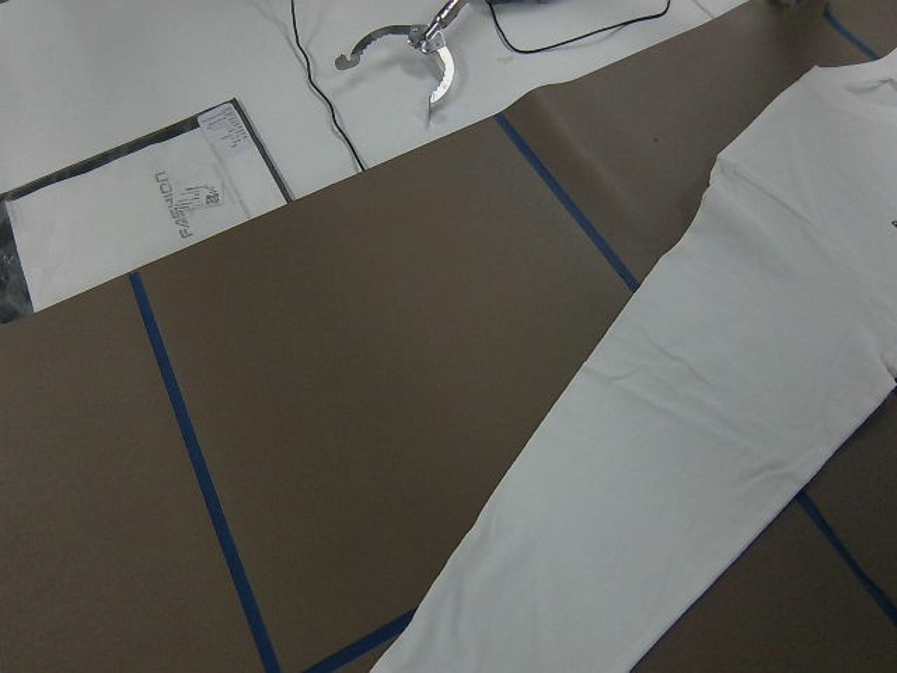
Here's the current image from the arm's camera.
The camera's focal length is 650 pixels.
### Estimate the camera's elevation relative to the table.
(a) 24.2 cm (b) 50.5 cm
b

